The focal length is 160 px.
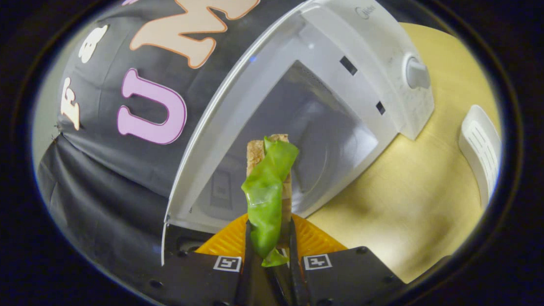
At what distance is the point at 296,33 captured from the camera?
85mm

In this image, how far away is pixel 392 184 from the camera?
187 millimetres

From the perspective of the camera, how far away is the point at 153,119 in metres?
0.419

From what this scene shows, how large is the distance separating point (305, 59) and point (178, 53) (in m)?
0.441

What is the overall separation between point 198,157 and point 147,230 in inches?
28.11

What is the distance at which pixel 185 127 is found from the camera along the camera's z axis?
1.568 ft

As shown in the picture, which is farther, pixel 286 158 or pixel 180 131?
pixel 180 131

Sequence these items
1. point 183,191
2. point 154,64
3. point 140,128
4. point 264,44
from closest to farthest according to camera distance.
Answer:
point 264,44
point 183,191
point 154,64
point 140,128

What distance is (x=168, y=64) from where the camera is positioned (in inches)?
12.58

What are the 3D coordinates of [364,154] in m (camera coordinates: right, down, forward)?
(0.144, 0.003, 0.212)

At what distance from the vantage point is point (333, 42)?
0.305ft

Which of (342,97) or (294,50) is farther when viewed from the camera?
(342,97)

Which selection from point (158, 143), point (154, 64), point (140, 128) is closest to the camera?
point (154, 64)

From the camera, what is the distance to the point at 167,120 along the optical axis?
441mm

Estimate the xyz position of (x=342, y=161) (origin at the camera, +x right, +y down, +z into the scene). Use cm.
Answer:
(11.7, 1.6, 24.2)

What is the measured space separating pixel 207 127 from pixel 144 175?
2.299ft

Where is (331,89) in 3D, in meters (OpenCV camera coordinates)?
(0.059, -0.070, 0.134)

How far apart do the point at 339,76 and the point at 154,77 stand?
0.517 metres

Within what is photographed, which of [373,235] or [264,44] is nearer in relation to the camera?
[264,44]

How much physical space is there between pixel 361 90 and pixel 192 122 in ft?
1.644

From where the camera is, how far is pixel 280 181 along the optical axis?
11.4 centimetres

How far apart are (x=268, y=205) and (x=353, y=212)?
0.645ft

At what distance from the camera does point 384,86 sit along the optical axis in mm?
118
